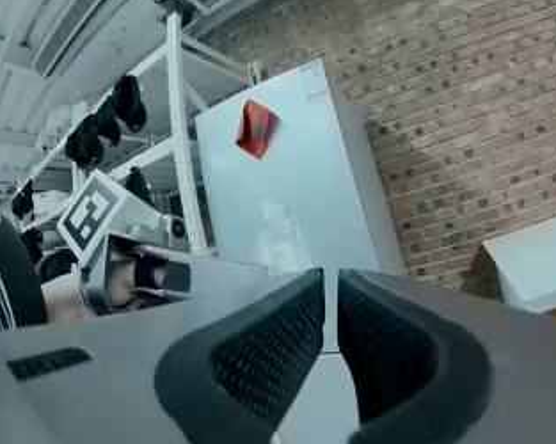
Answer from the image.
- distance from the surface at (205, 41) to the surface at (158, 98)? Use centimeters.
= 86.0
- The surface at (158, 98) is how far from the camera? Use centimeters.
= 139.0
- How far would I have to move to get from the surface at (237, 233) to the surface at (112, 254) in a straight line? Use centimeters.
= 74.7
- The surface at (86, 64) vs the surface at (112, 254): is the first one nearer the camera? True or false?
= False.
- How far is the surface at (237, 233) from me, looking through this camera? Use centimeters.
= 96.4
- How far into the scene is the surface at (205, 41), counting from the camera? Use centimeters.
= 183.2
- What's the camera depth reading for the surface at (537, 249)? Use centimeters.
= 74.4
